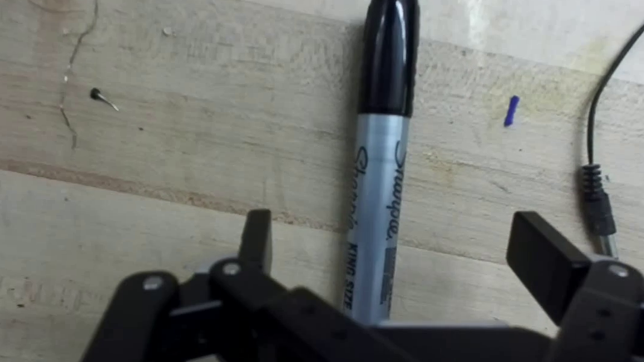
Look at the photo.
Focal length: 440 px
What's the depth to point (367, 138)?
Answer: The distance between the lens and point (367, 138) is 174 millimeters.
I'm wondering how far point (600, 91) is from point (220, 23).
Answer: distance from point (220, 23) to point (600, 91) is roughly 170 millimeters
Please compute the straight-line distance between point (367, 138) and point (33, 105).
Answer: Measured in 3D, the distance from point (367, 138) to point (33, 105) is 142 millimeters.
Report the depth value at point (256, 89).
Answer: Point (256, 89) appears at a camera distance of 192 millimeters.
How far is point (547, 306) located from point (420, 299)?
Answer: The actual distance between point (547, 306) and point (420, 299) is close to 69 millimeters.
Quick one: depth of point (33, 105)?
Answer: The camera sees point (33, 105) at a depth of 185 millimeters.
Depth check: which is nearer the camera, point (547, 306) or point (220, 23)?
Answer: Between point (220, 23) and point (547, 306), the nearer to the camera turns out to be point (547, 306).
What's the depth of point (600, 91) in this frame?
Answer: The estimated depth of point (600, 91) from the camera is 200 millimeters.
